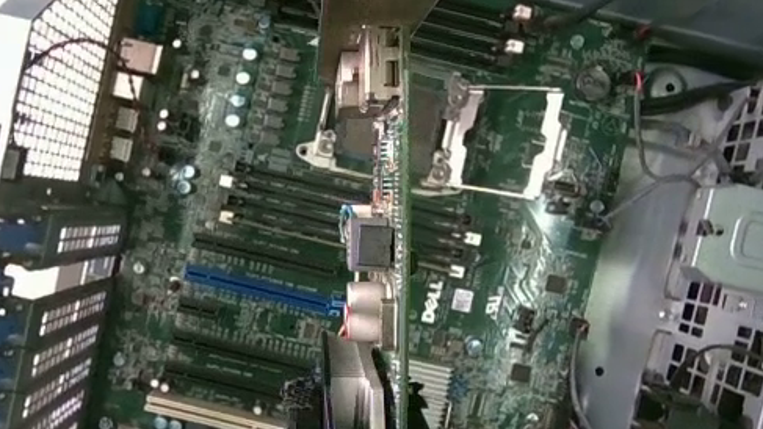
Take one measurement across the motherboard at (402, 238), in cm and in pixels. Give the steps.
Real size ~ 30.3 cm
Opposite edges: (97, 177), (591, 277)
Apparent size = sqrt((591 - 97)**2 + (277 - 177)**2) = 504 px
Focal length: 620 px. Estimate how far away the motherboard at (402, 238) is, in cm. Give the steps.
Distance from the camera = focal length * real size / apparent size = 620 * 30.3 / 504 = 37.3 cm
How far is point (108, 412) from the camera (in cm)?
38.3
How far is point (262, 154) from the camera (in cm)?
37.7
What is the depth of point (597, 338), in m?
0.391
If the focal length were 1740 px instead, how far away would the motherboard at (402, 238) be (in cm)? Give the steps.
Distance from the camera = focal length * real size / apparent size = 1740 * 30.3 / 504 = 104.6 cm
